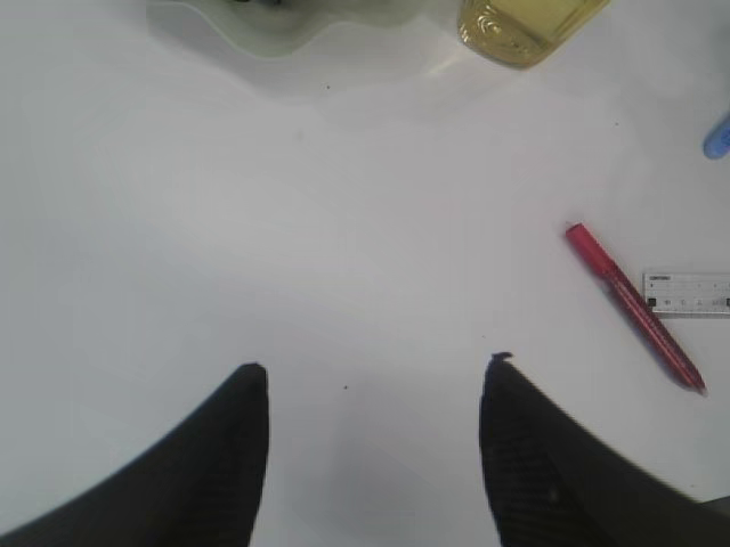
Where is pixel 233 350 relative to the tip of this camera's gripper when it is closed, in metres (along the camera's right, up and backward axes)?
(-0.078, -0.023, -0.203)

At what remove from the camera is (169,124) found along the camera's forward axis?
0.326m

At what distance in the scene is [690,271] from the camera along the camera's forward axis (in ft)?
1.188

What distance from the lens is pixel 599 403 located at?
0.350 meters

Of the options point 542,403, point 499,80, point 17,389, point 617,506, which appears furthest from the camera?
point 499,80

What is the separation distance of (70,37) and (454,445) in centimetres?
32.4

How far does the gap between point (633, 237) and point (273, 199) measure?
0.746 feet

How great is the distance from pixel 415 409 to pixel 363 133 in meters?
0.169

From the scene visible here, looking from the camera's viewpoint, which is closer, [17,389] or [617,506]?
[617,506]

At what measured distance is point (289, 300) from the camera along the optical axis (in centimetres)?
32.9

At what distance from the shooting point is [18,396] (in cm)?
30.8

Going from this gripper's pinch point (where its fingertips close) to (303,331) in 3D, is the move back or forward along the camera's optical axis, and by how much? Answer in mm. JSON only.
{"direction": "forward", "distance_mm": 209}

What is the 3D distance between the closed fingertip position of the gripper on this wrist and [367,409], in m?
0.219

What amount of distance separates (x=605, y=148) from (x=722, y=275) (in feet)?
0.363

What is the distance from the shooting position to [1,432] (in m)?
0.306

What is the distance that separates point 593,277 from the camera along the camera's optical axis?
35.4 cm

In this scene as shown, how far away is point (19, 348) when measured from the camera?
309 millimetres

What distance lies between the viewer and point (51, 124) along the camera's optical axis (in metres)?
0.317

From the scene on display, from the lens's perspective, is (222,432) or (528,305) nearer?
(222,432)

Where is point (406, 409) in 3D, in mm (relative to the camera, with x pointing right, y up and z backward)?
(25, -92, -334)

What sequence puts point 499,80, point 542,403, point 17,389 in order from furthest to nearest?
point 499,80, point 17,389, point 542,403

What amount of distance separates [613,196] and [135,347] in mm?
303

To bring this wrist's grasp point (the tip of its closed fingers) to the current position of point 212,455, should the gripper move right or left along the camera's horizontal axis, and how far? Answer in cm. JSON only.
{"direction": "left", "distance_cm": 2.5}

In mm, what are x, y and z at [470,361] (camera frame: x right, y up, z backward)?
(64, -65, -341)

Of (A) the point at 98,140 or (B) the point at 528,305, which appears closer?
(A) the point at 98,140

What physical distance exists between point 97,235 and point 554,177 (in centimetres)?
27.5

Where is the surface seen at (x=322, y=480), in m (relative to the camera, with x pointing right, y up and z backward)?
(-0.025, -0.130, -0.326)
